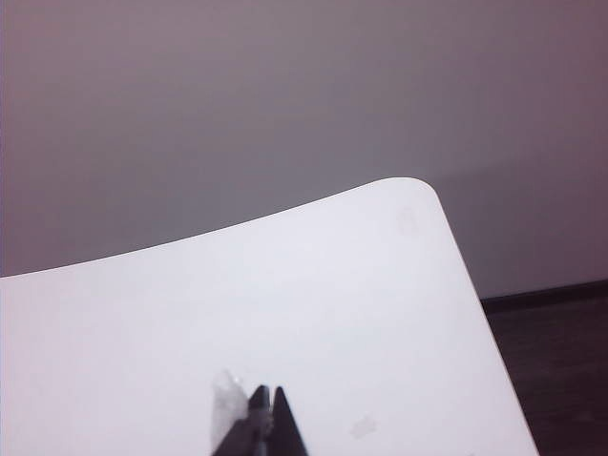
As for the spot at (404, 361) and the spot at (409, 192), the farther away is the spot at (409, 192).
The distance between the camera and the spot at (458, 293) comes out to 0.352 m.
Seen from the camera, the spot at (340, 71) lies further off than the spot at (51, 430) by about 0.365 m.
